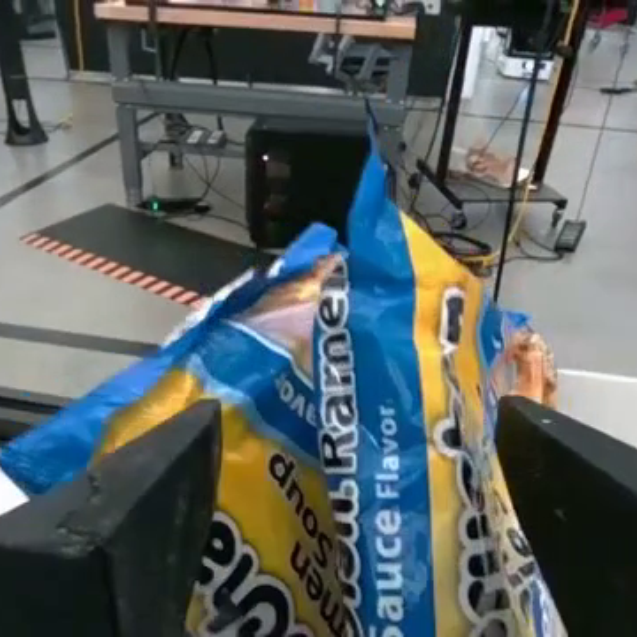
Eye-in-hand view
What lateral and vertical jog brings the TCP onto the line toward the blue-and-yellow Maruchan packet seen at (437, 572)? 1.2 cm to the right; 1.5 cm down.
